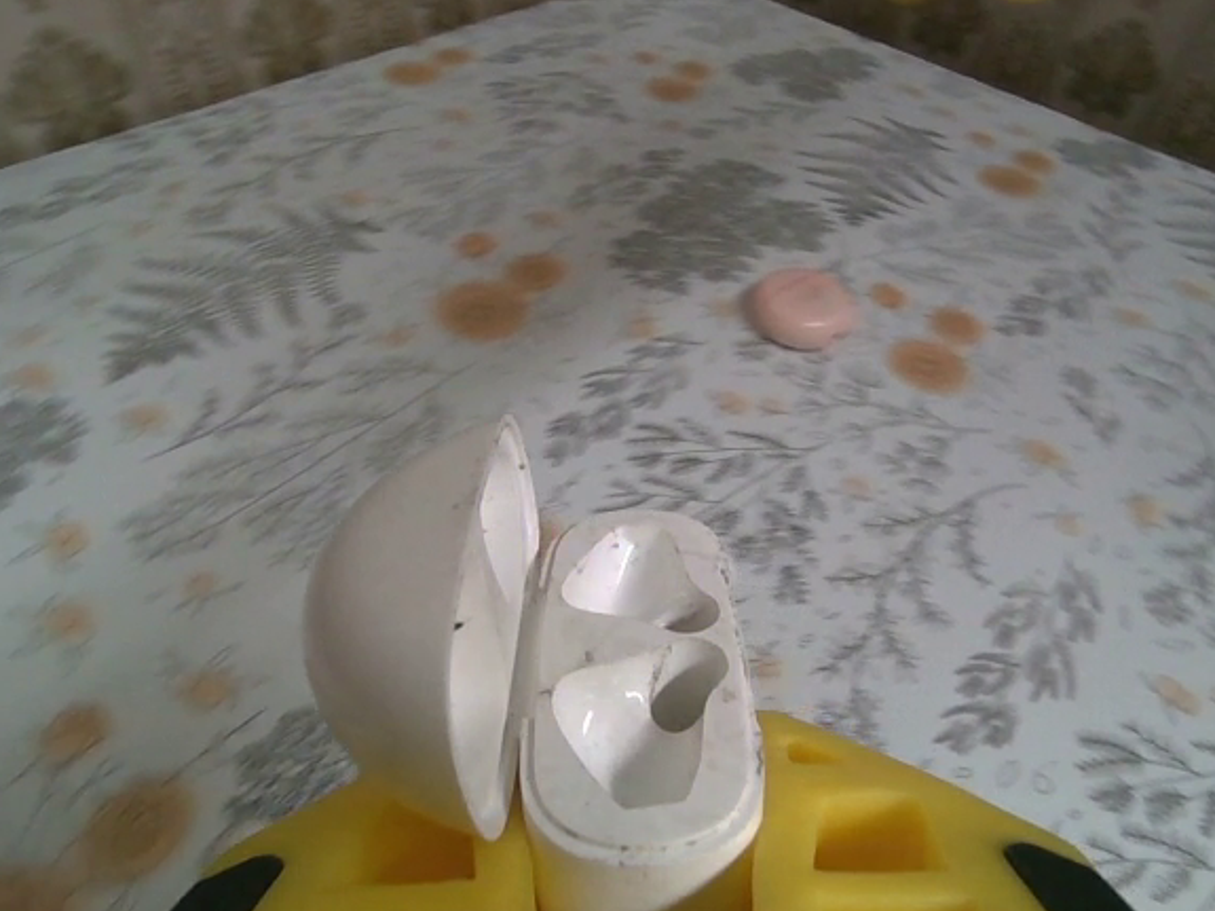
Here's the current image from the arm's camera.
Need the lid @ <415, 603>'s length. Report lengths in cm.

3.2 cm

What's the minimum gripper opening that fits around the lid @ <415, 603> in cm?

1.8 cm

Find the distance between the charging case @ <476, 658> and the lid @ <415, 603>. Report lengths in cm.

0.7 cm

